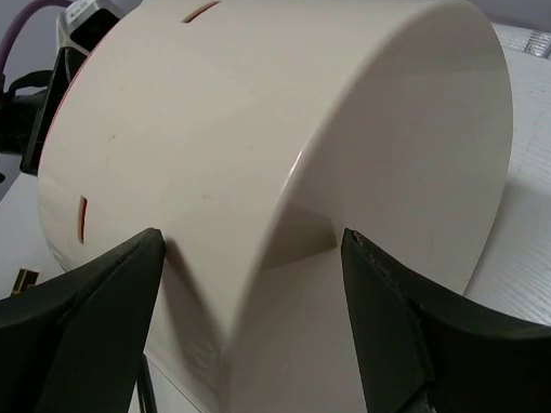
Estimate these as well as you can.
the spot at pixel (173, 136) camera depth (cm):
16
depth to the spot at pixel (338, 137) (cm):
13
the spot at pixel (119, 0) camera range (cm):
84
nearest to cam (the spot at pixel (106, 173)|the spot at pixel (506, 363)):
spot at pixel (506, 363)
